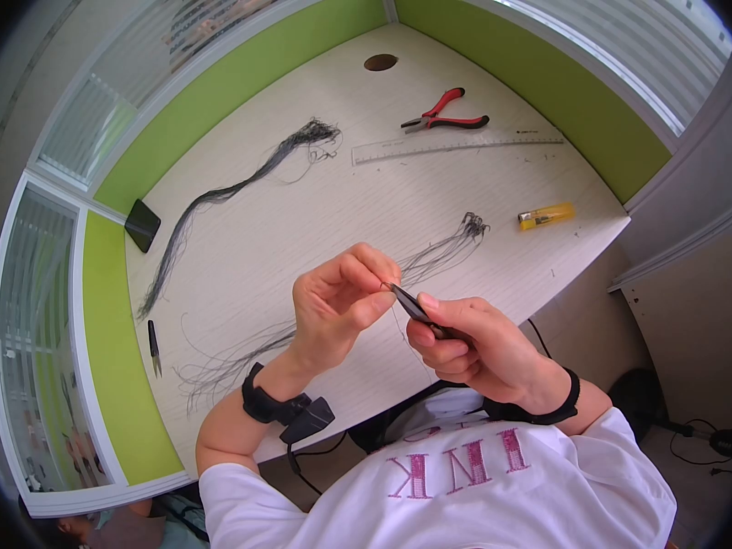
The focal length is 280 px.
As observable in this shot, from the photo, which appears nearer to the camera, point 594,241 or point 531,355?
point 531,355

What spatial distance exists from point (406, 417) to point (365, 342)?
0.197 m

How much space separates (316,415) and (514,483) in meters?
0.198

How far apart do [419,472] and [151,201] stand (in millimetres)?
678

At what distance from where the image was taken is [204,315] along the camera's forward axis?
368 millimetres

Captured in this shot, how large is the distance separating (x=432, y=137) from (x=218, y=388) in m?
0.457

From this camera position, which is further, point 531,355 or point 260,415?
point 260,415

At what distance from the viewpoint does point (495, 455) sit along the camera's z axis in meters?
0.194

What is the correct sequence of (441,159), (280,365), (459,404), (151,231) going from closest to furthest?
(280,365)
(441,159)
(459,404)
(151,231)

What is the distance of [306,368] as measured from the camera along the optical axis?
0.223 metres

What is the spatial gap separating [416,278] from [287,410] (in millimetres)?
199

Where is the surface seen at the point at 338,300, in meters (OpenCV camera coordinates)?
(-0.022, 0.021, 0.228)

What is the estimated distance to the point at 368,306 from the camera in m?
0.181

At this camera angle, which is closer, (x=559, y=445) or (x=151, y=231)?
(x=559, y=445)

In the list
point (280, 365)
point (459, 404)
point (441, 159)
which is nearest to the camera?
point (280, 365)

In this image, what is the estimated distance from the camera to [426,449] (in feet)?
0.781

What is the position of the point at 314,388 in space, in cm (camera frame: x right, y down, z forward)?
(-5.9, 13.1, 30.2)

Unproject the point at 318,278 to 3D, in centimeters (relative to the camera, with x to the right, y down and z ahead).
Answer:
(-3.5, 0.3, 20.8)

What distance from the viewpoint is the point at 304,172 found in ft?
1.237

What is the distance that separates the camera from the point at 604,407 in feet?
0.693

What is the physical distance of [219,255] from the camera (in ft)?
1.259

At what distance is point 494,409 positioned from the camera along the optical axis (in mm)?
261

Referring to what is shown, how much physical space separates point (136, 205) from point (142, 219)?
6.8 cm
